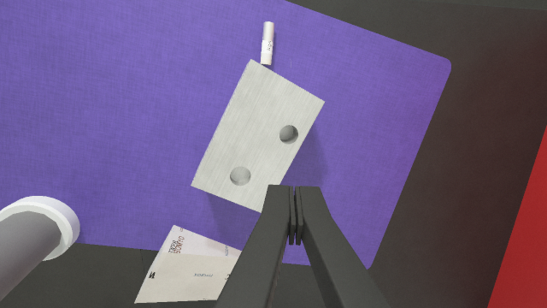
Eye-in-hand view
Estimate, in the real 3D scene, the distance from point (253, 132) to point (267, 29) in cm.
13.4

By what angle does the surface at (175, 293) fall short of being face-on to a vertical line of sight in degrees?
21

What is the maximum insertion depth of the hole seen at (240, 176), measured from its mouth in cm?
1.2

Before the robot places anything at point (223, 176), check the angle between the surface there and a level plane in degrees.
0

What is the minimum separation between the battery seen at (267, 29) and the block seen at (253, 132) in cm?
0.8

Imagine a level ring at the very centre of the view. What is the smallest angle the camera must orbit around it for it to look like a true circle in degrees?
19

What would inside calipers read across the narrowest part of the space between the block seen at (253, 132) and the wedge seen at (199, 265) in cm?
10.1

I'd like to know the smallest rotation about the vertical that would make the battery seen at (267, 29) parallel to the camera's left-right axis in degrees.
84

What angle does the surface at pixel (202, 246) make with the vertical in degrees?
0

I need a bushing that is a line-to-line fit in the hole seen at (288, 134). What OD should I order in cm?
2.3

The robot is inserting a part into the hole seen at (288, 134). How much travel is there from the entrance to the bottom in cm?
2.4

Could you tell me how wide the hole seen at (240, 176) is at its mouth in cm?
2.5

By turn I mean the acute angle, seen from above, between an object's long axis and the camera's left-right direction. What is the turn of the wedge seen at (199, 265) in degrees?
31

